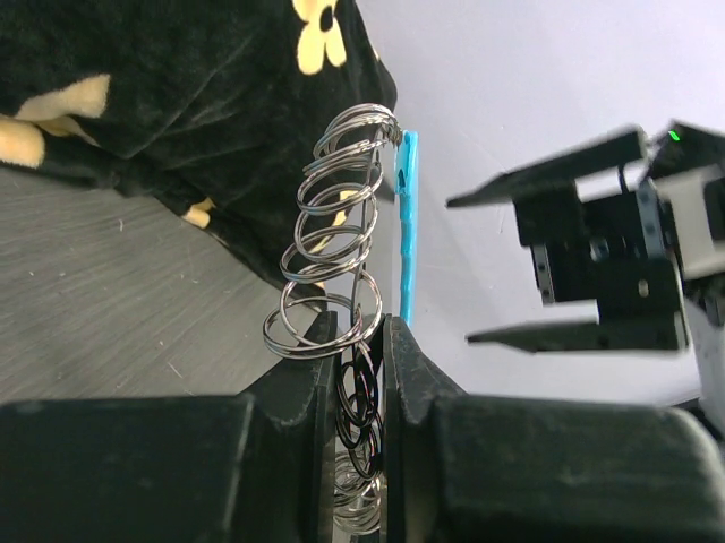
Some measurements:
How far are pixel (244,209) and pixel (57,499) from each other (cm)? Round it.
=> 50 cm.
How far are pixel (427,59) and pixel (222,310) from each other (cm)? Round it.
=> 49 cm.
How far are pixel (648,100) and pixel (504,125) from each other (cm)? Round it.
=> 21 cm.
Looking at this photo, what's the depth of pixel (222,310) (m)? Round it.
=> 0.47 m.
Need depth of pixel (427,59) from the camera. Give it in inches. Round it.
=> 26 in.
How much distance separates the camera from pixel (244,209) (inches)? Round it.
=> 20 in.
